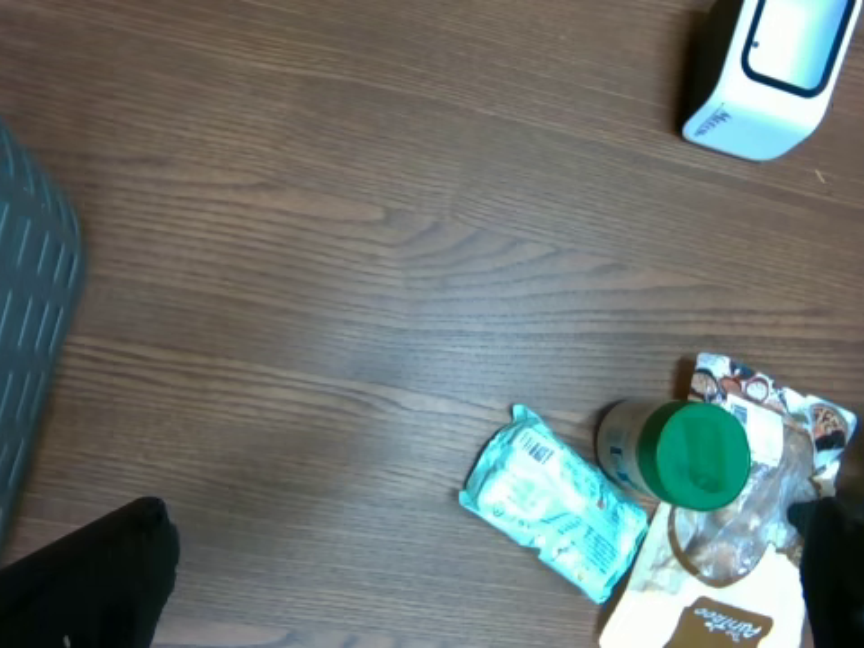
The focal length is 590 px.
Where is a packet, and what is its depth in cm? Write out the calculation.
Location: (537, 492)
Endpoints: (486, 450), (633, 558)
Apparent span = sqrt((633 - 486)**2 + (558 - 450)**2) = 182 px
Actual span ~ 12.1 cm
Distance = focal length * actual span / apparent span = 590 * 12.1 / 182 = 39.2 cm
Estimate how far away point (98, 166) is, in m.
0.376
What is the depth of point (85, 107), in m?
0.378
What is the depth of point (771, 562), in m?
0.420
